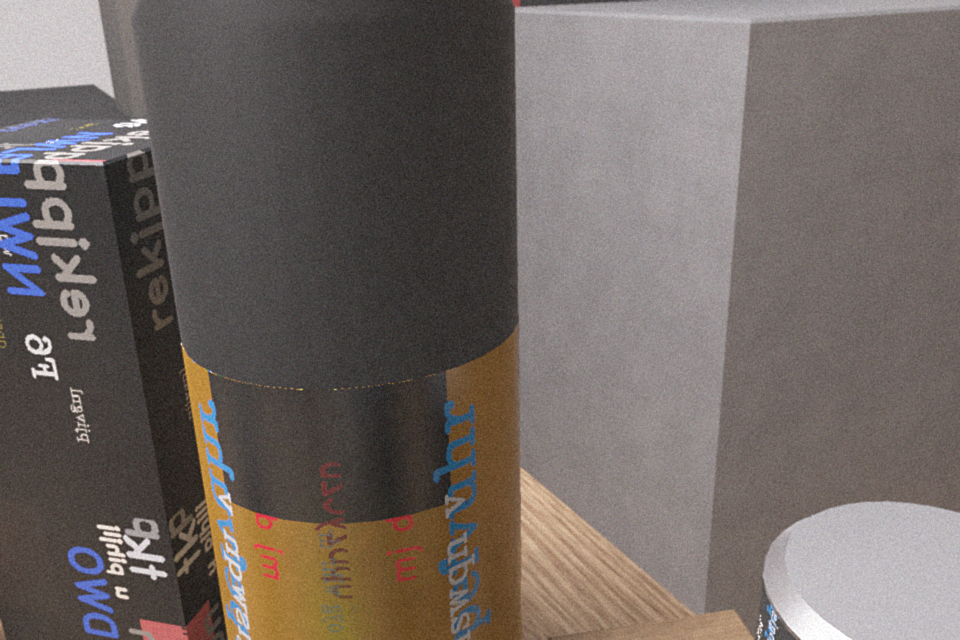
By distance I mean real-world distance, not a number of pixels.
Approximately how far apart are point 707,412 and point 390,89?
2.890 ft

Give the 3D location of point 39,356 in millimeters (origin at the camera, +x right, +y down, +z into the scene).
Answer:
(-129, 11, 264)

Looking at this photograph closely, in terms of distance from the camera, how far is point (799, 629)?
17.6cm

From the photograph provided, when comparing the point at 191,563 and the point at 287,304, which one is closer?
the point at 287,304

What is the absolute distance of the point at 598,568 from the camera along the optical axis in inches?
15.22

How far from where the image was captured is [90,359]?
259 millimetres

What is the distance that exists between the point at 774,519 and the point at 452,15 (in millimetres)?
1027

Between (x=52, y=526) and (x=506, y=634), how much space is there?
15.0cm

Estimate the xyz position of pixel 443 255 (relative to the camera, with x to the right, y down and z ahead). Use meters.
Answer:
(-0.008, -0.014, 0.197)

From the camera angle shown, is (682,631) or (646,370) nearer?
(682,631)

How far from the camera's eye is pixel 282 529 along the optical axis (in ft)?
0.71

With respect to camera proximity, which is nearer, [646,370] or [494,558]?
[494,558]

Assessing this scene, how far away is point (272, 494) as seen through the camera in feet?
0.70

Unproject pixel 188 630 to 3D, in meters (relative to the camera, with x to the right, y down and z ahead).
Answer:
(-0.094, 0.100, 0.290)

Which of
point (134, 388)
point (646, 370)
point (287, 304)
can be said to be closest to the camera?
point (287, 304)

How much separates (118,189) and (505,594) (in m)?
0.15

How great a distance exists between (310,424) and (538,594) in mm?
201

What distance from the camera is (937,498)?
1.26 meters

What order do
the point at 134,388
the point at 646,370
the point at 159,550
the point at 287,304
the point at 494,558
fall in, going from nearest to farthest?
the point at 287,304 → the point at 494,558 → the point at 134,388 → the point at 159,550 → the point at 646,370

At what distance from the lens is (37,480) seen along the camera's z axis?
0.28 meters

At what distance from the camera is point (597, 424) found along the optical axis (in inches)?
47.63

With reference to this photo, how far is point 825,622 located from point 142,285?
0.635 feet

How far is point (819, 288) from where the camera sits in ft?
3.29
